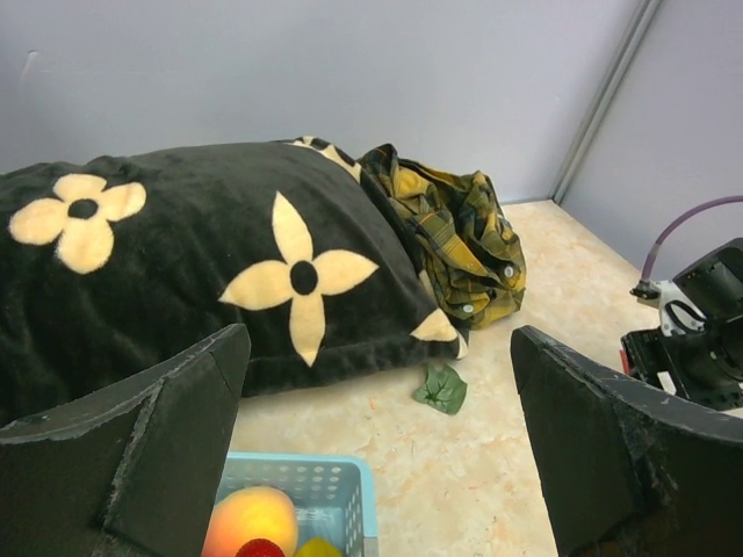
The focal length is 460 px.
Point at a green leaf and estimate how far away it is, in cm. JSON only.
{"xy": [442, 391], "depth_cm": 55.5}
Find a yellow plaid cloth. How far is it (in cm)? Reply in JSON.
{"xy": [473, 255], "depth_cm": 53.3}
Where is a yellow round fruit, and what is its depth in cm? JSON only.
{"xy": [253, 513], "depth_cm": 35.0}
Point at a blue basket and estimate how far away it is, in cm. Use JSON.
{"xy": [329, 487], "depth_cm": 40.7}
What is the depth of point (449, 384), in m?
0.560
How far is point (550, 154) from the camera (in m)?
0.967
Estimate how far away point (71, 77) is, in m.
0.527
